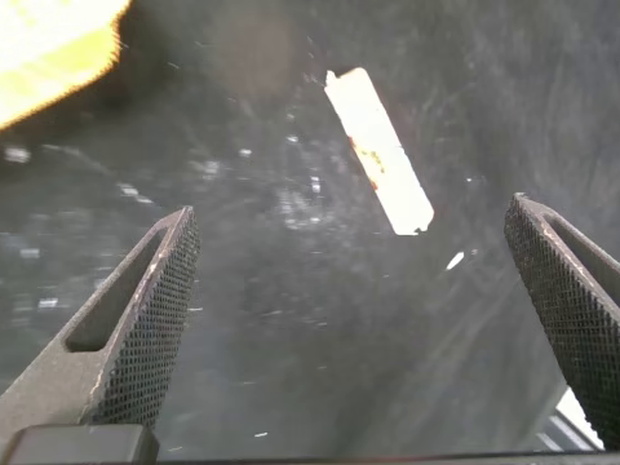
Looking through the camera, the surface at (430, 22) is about 36.6 cm away.
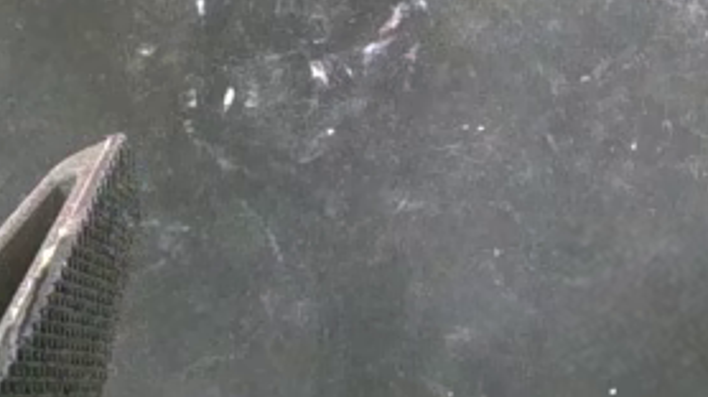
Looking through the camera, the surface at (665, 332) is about 26.6 cm away.
